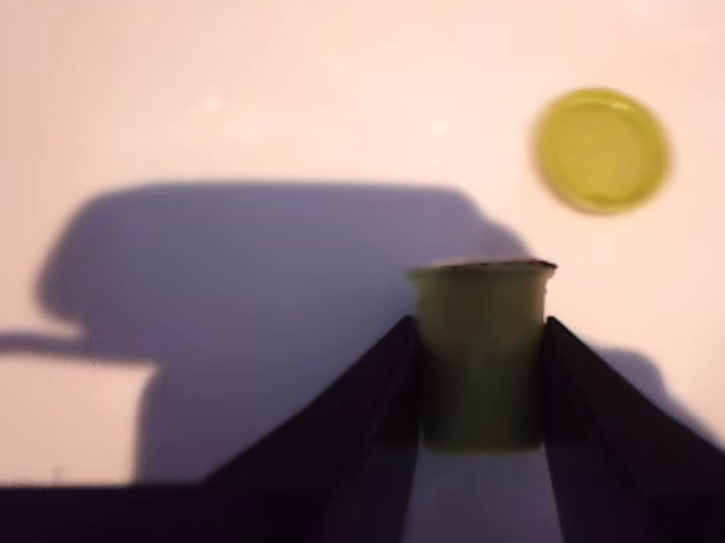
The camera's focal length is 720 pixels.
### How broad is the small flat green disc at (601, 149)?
I'd say 3 centimetres.

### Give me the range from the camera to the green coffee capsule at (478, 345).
I'd say 12 centimetres.

